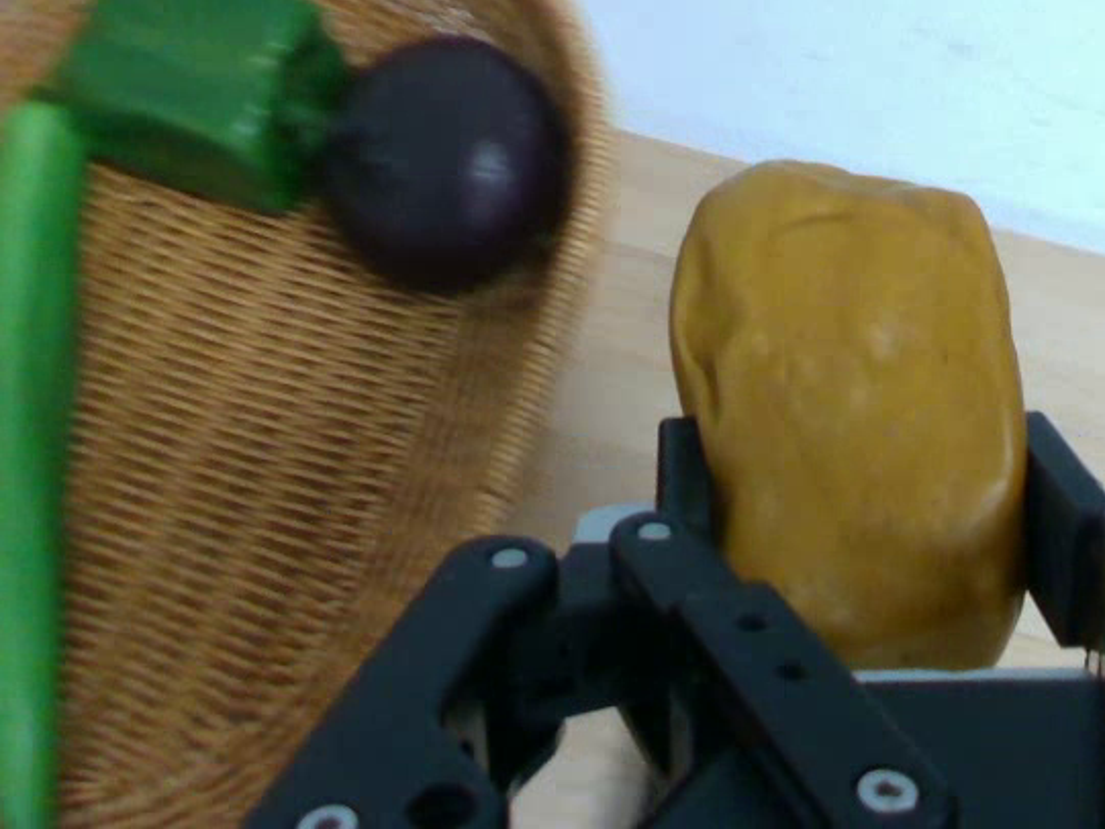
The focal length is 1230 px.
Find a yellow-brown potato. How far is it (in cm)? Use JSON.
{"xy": [846, 431], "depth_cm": 16.8}
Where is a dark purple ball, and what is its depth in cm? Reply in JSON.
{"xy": [448, 160], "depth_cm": 37.0}
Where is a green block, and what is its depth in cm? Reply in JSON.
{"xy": [195, 84], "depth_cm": 38.6}
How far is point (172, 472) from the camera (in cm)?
40.2
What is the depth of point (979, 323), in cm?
17.8
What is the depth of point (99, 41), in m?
0.395
